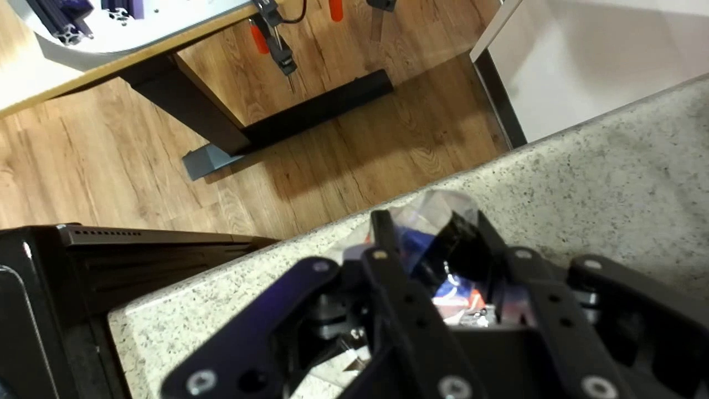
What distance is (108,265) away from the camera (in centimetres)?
45.7

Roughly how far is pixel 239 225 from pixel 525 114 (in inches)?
37.25

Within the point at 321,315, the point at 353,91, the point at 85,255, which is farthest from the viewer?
the point at 353,91

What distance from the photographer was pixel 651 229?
426mm

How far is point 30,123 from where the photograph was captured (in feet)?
4.521

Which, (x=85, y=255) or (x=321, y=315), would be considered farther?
(x=85, y=255)

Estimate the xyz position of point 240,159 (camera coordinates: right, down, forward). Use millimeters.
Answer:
(-381, -132, 1324)

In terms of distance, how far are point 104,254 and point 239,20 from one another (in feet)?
1.075

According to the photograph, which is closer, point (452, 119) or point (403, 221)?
point (403, 221)

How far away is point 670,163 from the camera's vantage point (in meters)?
0.435

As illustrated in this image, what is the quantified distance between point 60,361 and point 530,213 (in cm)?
46.4

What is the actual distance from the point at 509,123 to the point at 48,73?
1.154m

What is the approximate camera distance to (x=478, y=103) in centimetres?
134.7

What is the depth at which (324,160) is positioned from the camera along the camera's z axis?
1.346m

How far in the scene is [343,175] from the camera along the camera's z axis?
1.339 metres

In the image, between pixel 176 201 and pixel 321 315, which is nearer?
pixel 321 315

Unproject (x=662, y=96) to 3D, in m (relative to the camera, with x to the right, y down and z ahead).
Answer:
(0.337, -0.114, 0.449)

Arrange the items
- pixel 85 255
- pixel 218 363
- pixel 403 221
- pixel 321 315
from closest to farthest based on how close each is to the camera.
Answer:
1. pixel 218 363
2. pixel 321 315
3. pixel 403 221
4. pixel 85 255

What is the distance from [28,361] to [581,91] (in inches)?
40.69

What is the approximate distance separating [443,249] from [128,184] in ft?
4.733

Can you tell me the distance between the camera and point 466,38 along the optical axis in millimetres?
1373

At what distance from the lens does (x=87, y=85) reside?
0.535m

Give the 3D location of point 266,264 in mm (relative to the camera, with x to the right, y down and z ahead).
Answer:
(-95, 67, 426)
